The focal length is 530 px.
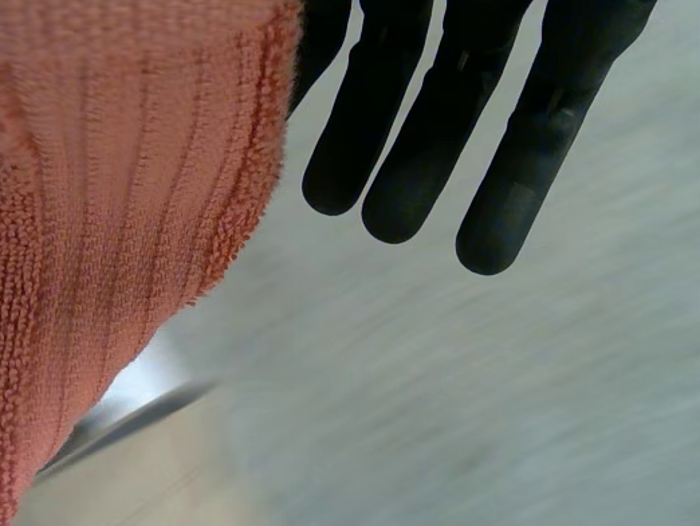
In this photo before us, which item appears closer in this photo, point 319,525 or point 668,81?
point 668,81

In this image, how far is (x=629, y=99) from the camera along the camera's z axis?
53.3cm

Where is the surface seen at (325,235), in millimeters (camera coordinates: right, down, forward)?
(-28, -30, 580)

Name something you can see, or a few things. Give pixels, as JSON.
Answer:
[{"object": "towel", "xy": [65, 209]}]

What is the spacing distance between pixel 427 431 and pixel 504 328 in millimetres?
149

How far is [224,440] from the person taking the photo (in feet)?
2.04

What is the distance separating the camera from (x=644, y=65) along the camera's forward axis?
0.53 metres

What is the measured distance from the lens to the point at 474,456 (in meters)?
0.61

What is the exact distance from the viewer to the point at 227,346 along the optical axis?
0.61m

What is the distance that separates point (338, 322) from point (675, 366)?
36.3 cm

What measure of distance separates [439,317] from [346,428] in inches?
6.73

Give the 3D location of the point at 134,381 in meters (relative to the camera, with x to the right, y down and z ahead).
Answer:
(-0.213, 0.118, 0.514)

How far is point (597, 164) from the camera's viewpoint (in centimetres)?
54.6

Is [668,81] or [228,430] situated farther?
[228,430]

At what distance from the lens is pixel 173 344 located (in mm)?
616

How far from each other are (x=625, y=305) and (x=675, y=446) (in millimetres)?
170

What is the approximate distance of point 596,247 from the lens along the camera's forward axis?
0.56m
